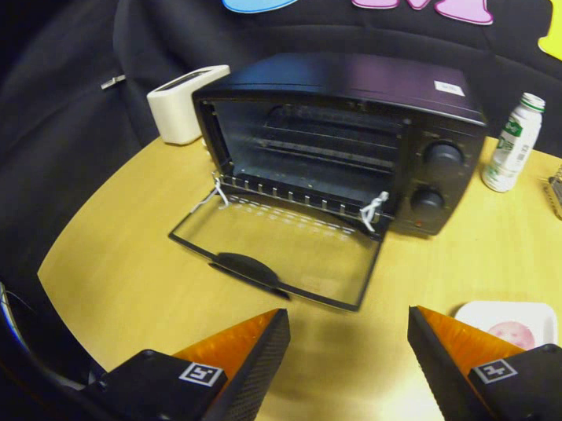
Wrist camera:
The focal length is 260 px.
1. Is a white bottle visible? True or false?
True.
2. Is there a wooden table in this image? True or false?
True.
